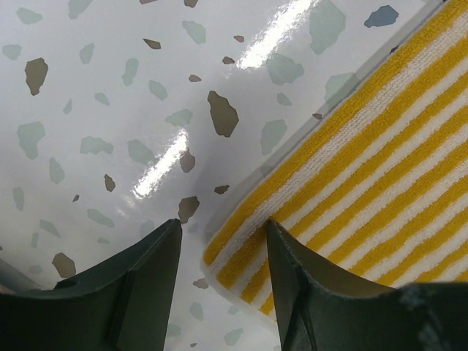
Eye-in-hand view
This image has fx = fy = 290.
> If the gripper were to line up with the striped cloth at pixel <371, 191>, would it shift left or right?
right
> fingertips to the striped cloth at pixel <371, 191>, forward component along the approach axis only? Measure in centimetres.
2.1 centimetres
